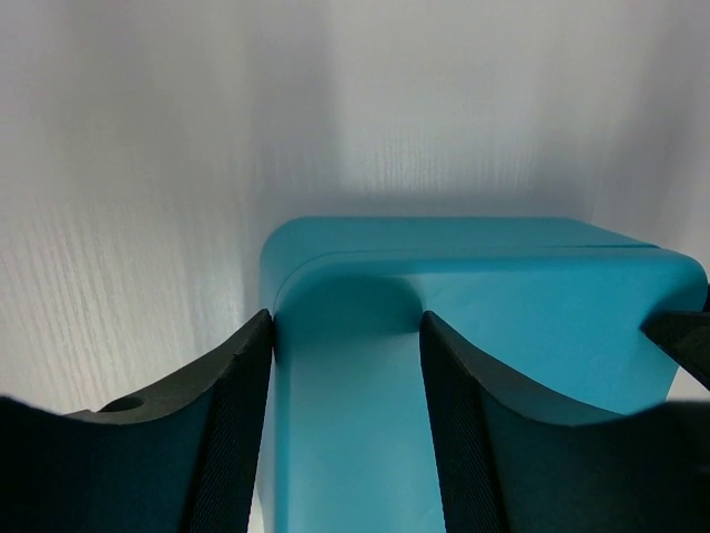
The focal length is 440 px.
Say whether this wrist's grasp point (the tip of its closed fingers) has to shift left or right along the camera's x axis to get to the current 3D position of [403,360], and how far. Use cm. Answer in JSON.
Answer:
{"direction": "right", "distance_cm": 2.0}

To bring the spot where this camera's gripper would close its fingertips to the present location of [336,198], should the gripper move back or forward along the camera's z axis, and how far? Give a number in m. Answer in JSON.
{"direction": "forward", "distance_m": 0.041}

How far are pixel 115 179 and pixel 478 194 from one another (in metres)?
0.157

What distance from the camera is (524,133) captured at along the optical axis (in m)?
0.206

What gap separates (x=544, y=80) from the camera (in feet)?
0.655

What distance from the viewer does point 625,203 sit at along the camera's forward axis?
23.8cm

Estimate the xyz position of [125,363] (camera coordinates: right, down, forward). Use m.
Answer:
(-0.101, 0.041, 0.189)

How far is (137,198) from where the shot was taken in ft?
0.551

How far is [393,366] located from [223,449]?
7.8 centimetres

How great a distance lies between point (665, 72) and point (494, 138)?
0.327 ft

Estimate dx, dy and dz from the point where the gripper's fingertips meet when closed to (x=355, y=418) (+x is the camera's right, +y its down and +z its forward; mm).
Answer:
(3, 35, 5)

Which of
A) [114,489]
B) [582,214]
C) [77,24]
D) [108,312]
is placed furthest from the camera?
[582,214]

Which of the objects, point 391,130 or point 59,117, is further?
point 391,130

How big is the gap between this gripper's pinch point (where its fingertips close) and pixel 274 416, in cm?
4.2

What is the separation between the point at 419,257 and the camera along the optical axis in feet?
0.482

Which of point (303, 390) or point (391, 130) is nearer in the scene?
point (303, 390)

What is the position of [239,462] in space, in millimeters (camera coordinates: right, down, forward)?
(-26, 42, 95)

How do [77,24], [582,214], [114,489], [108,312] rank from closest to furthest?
1. [114,489]
2. [77,24]
3. [108,312]
4. [582,214]

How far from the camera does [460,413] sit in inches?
3.46

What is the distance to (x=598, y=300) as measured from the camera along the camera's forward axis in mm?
169

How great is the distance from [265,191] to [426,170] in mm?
73

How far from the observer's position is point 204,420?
0.073 metres

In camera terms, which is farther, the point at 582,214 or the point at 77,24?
the point at 582,214

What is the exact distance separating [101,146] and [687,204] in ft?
0.991

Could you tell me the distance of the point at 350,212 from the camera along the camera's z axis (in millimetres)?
195

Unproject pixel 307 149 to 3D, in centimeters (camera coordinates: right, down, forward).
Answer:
(-2.0, -4.9, 18.0)
